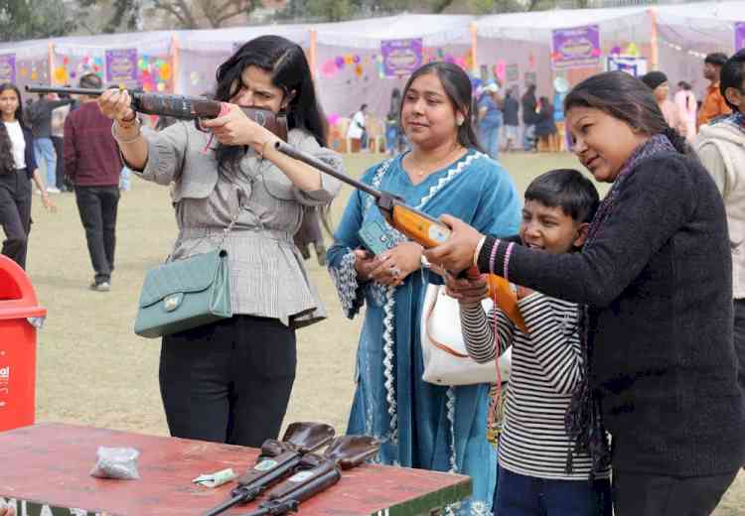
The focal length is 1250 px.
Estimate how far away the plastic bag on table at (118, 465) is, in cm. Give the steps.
Opposite edges: (91, 472), (139, 472)
Real size: about 10.8 cm
Size in the image = 139 - 91 = 48 px
Depth = focal length * real size / size in the image = 1250 * 10.8 / 48 = 281.2 cm
